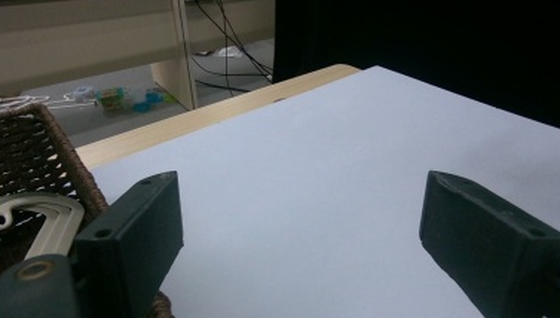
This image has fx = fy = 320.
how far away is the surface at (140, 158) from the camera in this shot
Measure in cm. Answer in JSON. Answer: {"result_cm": 41.7}
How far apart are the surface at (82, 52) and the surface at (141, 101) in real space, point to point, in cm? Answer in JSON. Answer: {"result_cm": 48.3}
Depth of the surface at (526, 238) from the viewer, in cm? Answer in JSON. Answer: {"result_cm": 6.4}
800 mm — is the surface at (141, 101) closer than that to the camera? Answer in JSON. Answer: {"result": false}
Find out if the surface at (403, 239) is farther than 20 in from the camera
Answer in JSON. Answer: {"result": false}
